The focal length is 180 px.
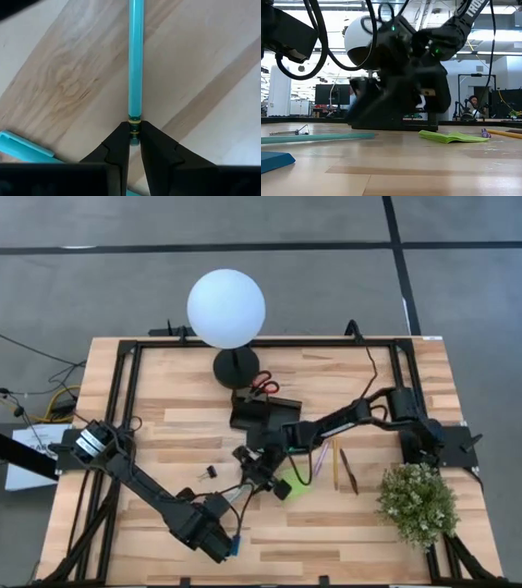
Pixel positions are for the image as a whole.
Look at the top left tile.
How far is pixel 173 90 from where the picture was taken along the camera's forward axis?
10.6cm

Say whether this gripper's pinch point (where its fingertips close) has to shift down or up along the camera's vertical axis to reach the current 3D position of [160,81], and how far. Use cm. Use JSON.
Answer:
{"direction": "up", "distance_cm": 3.0}

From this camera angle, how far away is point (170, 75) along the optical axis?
10.4 cm

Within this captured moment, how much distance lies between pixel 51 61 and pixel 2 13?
0.038m

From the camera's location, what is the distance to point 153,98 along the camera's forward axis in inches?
4.22

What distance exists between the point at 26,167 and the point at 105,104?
76 millimetres

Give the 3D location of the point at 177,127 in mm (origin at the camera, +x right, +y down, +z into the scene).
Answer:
(29, 19, 112)

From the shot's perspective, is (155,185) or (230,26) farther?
(230,26)

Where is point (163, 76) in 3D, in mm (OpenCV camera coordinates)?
(19, -12, 104)

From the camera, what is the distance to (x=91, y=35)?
0.324 feet

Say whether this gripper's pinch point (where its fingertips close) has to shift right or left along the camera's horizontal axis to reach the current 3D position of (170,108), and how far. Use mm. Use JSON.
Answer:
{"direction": "right", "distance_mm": 21}

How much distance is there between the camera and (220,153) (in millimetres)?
116

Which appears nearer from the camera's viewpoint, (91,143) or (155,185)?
(155,185)

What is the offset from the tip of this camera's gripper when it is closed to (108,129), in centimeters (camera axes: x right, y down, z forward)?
(-1.7, 0.0, 0.2)

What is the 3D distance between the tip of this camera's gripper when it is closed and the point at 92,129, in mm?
28

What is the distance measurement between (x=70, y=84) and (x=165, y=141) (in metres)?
0.065

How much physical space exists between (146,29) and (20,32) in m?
0.072

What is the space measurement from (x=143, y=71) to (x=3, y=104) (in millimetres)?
92

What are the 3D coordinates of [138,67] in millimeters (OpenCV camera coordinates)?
(5, -17, 100)

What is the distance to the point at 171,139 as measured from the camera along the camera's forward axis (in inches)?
3.16

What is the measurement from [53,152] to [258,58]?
0.138 m

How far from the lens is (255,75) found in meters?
0.104

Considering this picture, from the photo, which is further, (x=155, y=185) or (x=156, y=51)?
(x=156, y=51)

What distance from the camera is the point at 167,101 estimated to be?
108 mm

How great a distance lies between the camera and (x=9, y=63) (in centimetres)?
10.2
